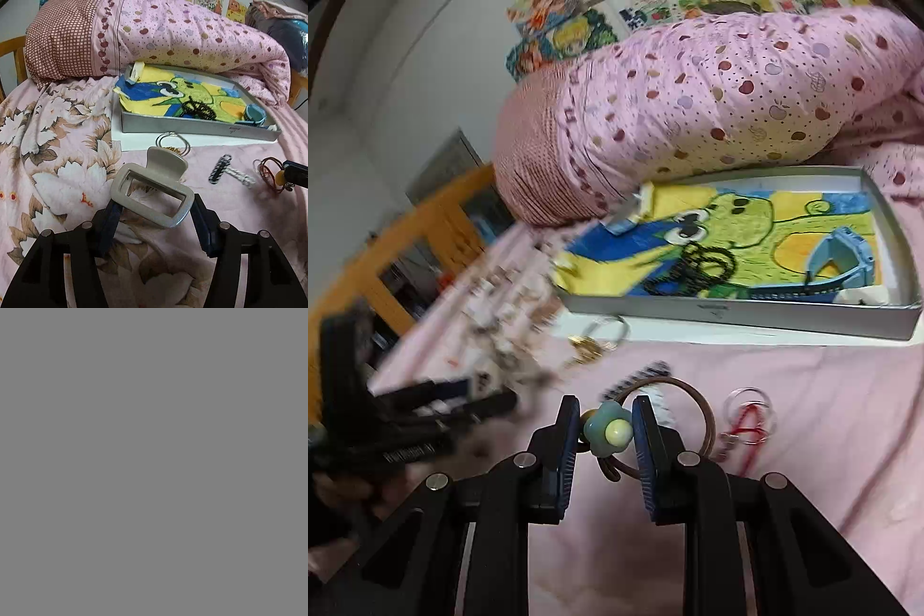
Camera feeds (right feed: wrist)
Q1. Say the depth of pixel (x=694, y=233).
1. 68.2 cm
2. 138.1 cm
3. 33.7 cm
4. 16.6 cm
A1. 3. 33.7 cm

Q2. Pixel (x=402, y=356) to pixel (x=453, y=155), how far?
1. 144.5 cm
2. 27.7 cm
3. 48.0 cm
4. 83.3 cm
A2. 1. 144.5 cm

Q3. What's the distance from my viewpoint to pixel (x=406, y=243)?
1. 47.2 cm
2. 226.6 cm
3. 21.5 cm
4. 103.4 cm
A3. 1. 47.2 cm

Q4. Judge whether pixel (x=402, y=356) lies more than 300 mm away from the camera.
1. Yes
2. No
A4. 1. Yes

